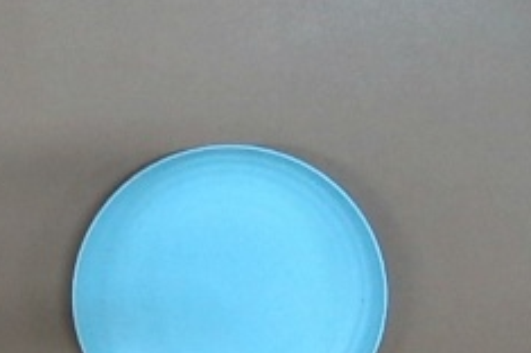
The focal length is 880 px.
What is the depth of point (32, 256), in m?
0.58
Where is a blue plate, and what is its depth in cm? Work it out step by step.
Pixel: (227, 272)
Edge pixels: (73, 296), (387, 296)
Apparent size = 387 - 73 = 314 px
Physical size ≈ 20.4 cm
Distance from the camera = focal length · physical size / apparent size = 880 · 20.4 / 314 = 57.2 cm
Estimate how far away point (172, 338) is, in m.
0.58
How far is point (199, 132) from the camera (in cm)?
55.9
